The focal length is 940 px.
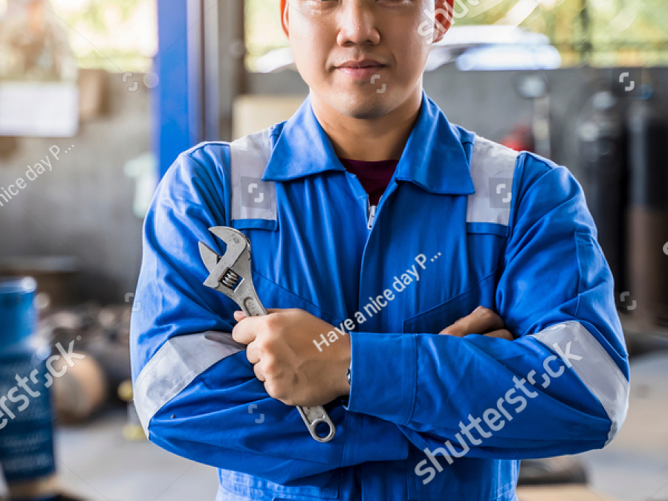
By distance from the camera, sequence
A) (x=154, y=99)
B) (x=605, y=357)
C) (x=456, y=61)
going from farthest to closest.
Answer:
(x=456, y=61), (x=154, y=99), (x=605, y=357)

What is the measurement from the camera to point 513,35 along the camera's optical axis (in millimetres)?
7123

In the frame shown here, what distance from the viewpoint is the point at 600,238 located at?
6.63 metres

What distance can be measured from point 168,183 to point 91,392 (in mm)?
3831

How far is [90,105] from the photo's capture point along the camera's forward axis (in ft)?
24.5

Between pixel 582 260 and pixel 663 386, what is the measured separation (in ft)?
15.7

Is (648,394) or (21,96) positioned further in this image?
(21,96)

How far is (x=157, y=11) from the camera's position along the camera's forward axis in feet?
14.5

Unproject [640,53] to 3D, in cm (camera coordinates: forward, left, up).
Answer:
(717, -226, 147)

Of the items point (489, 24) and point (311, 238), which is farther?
point (489, 24)

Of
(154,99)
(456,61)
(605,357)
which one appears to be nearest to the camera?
(605,357)

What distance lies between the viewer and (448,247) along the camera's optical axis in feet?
4.85

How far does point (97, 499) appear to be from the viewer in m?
3.44

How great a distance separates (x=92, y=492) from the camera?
4099 mm

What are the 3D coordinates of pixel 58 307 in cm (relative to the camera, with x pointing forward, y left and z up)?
(700, 209, -43)

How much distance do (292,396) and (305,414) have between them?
4cm

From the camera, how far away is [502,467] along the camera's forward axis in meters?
1.54

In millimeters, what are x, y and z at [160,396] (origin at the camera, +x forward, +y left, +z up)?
(1392, 259, -218)

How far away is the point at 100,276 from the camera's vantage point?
7.58 m

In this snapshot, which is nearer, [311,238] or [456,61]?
[311,238]

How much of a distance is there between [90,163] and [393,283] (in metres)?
6.52

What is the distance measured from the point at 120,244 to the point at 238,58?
1.81 m

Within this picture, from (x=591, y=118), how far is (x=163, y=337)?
586 centimetres
